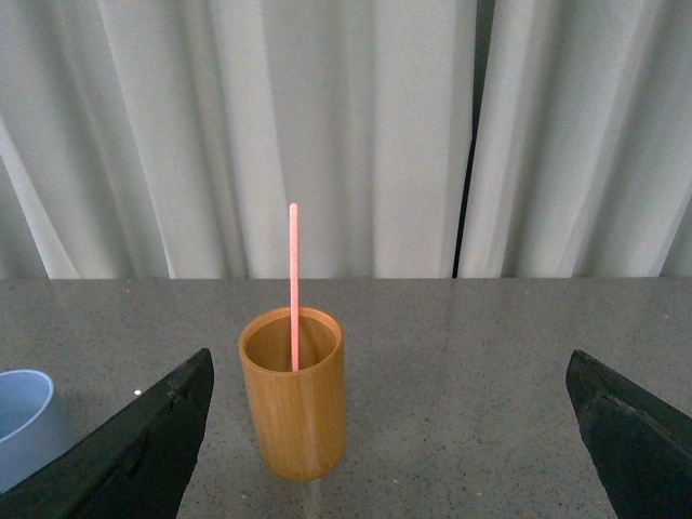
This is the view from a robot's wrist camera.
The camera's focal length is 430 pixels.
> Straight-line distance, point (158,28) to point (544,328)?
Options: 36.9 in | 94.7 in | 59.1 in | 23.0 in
23.0 in
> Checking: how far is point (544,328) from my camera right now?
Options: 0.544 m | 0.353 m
0.544 m
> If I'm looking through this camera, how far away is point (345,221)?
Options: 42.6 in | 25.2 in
25.2 in
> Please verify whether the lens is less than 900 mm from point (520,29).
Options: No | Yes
Yes
